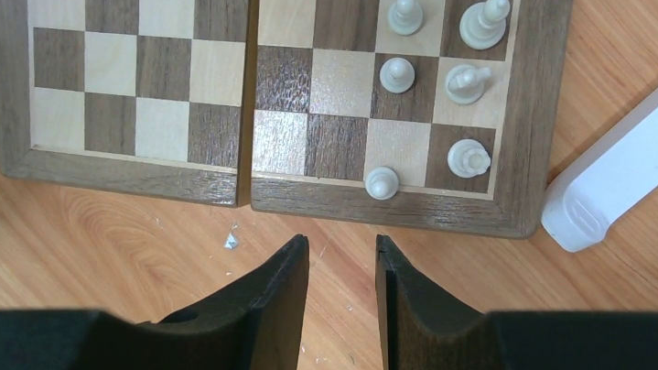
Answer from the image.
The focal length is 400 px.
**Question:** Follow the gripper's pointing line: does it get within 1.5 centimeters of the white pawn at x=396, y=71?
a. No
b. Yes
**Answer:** a

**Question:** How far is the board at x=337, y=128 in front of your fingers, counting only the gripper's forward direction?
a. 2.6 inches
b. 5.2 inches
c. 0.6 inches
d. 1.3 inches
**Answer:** a

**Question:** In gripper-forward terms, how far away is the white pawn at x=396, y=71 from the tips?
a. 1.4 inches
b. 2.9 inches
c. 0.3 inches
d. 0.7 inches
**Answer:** b

